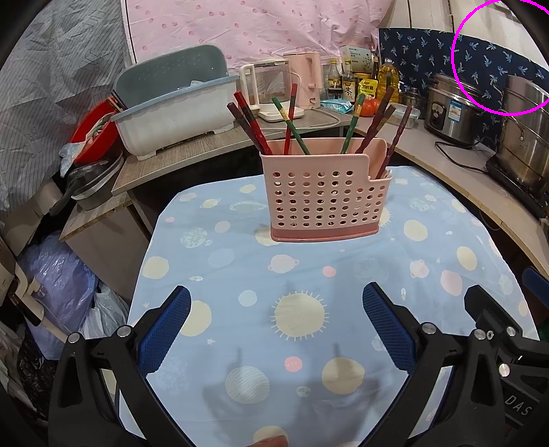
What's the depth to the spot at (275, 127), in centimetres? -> 59.2
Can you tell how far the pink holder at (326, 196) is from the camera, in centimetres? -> 27.6
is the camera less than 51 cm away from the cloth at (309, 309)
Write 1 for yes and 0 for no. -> 1
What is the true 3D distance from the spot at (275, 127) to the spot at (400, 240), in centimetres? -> 47.4
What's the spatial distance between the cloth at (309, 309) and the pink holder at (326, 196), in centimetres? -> 14.9
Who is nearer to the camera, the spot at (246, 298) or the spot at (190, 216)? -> spot at (246, 298)
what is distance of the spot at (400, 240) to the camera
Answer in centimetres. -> 30.8
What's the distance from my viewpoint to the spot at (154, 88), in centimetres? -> 58.6
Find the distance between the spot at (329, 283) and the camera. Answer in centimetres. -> 27.0
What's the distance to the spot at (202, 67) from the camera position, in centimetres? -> 57.8
